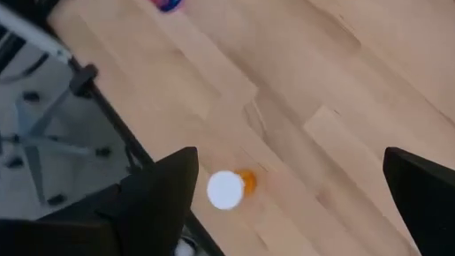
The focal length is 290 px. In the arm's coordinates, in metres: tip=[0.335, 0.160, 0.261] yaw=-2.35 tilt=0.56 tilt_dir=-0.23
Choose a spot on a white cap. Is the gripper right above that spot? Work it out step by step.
White cap: at (225, 187)
Where the gripper would land: (342, 145)
Gap right in the image ≈ -0.129 m
Gap up in the image ≈ -0.049 m
Image right, in the arm's axes = (cos(yaw), sin(yaw)) = (cos(-2.35), sin(-2.35)) = (-0.703, -0.711)
Image up, in the arm's axes = (-sin(yaw), cos(yaw)) = (0.711, -0.703)
Move = gap right × image right + gap up × image up = -0.129 × (-0.703, -0.711) + (-0.049) × (0.711, -0.703) = (0.056, 0.126) m
New position = tip + move = (0.335, 0.160) + (0.056, 0.126) = (0.391, 0.286) m
Distance to move = √(0.056² + 0.126²) = 0.138 m
Lined up (within 0.02 m)? 0.138 ≥ 0.02, so no
